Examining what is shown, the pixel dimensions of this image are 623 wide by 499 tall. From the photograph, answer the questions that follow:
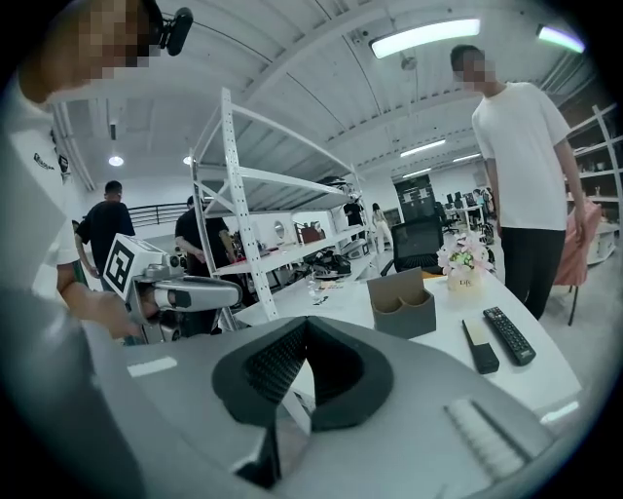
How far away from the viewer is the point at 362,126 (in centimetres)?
225.2

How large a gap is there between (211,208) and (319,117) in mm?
2310

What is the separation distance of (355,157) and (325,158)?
2.961 meters

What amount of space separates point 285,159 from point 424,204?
18.115ft

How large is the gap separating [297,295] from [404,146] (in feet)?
15.749

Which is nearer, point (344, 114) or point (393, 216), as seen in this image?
point (344, 114)

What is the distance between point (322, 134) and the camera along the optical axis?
2470 millimetres

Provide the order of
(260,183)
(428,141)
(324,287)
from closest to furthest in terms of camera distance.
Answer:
(260,183)
(324,287)
(428,141)

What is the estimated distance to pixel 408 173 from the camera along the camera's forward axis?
14.868ft

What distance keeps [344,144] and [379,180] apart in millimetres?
2930

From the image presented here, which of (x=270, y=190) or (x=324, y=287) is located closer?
(x=270, y=190)

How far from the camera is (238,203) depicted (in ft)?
1.786

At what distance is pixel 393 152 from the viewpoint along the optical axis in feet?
11.856

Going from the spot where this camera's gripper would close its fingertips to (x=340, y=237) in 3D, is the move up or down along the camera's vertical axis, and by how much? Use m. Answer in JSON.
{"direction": "up", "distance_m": 0.117}

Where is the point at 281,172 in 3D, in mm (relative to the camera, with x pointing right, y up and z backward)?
(-314, 834, -1567)

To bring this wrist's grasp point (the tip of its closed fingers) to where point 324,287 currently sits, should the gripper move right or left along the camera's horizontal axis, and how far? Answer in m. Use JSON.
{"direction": "right", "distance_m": 0.121}

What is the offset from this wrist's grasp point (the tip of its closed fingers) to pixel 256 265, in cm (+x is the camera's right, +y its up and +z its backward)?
(-20.1, -2.8, -45.3)

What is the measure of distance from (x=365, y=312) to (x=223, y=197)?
0.878m

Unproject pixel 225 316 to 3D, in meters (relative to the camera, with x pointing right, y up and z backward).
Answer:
(-0.605, -0.513, -0.920)

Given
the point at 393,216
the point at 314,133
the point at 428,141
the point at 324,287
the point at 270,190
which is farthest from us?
the point at 393,216

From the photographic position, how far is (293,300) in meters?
1.007

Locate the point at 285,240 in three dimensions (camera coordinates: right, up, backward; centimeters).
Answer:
(-77.0, 16.0, -475.3)

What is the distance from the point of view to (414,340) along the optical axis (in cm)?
29.2

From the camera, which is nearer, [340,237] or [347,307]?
[347,307]

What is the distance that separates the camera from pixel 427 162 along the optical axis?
4099mm

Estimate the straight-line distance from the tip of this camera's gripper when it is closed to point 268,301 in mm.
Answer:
522

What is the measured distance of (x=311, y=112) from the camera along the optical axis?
5.992ft
